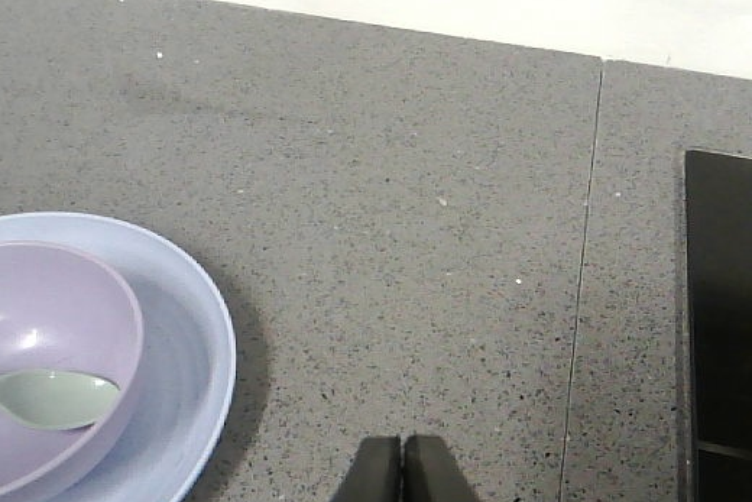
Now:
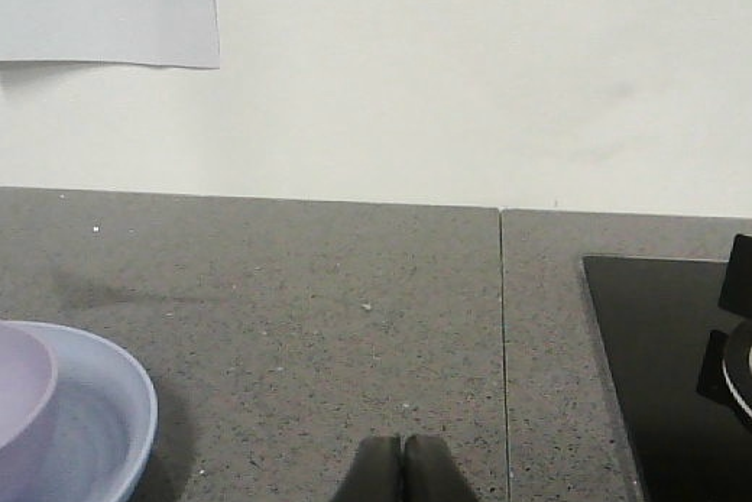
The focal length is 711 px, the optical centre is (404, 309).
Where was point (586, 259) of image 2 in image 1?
[689, 154]
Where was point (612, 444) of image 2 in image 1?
[673, 412]
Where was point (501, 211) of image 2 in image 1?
[603, 64]
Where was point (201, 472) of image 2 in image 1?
[276, 401]
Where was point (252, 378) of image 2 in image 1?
[324, 288]
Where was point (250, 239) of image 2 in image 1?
[323, 85]
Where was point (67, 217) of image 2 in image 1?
[129, 31]
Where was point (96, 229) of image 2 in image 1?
[160, 53]
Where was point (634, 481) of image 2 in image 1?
[687, 459]
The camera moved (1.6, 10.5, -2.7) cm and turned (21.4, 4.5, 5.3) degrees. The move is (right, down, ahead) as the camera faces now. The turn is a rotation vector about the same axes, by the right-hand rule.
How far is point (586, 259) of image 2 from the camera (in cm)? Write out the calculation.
Same point in image 1: (689, 154)
Lens distortion: small
Without the rotation = (689, 154) rotated by (-21.4, -4.5, -5.3) degrees = (619, 401)
Shift in y = 401 - 259 = 142 px
Pixels from centre = 401 - 309 = 92 px
Depth = (focal length · move down - pixels from centre · move ahead) / shift = (711 · 10.5 - 92 · (-2.7)) / 142 = (7465.5 - (-248.4)) / 142 = 7713.9 / 142 = 54.3 cm
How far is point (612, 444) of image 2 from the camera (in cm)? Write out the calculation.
Same point in image 1: (673, 412)
Lens distortion: small
Without the rotation = (673, 412) rotated by (-21.4, -4.5, -5.3) degrees = (662, 678)
Shift in y = 678 - 444 = 234 px
Pixels from centre = 678 - 309 = 369 px
Depth = (focal length · move down - pixels from centre · move ahead) / shift = (711 · 10.5 - 369 · (-2.7)) / 234 = (7465.5 - (-996.3)) / 234 = 8461.8 / 234 = 36.2 cm
